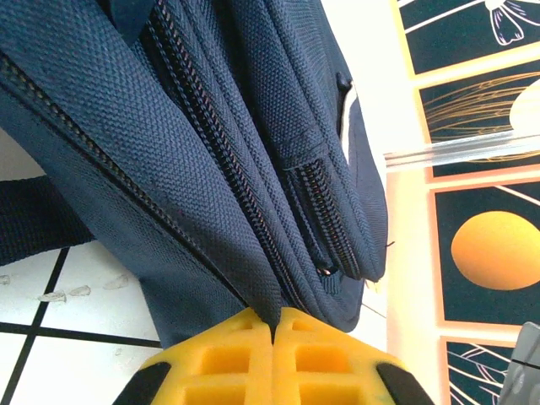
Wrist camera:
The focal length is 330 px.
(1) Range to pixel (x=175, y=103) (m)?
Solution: About 0.07m
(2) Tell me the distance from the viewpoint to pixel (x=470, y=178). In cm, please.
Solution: About 80cm
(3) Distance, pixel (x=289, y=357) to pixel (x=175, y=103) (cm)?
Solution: About 6cm
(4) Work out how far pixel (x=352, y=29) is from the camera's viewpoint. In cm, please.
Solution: About 58cm
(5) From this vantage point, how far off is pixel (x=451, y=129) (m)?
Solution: About 0.79m
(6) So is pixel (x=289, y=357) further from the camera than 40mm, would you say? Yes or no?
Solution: Yes
